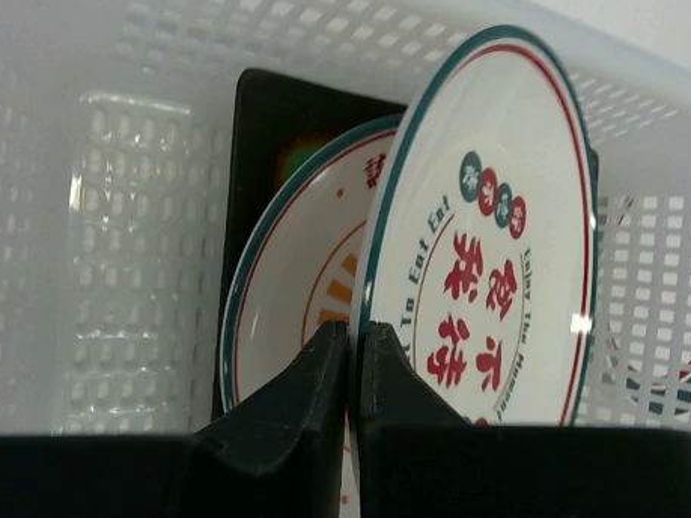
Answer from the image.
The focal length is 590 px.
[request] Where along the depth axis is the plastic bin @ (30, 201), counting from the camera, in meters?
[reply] 0.206
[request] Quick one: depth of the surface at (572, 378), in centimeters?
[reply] 25.9
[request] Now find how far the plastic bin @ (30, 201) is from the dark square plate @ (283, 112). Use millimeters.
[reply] 94
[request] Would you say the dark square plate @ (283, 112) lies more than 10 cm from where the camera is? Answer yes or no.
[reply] yes
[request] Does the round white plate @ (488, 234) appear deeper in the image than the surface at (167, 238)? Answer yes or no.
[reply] no
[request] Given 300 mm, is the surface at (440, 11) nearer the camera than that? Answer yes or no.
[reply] yes
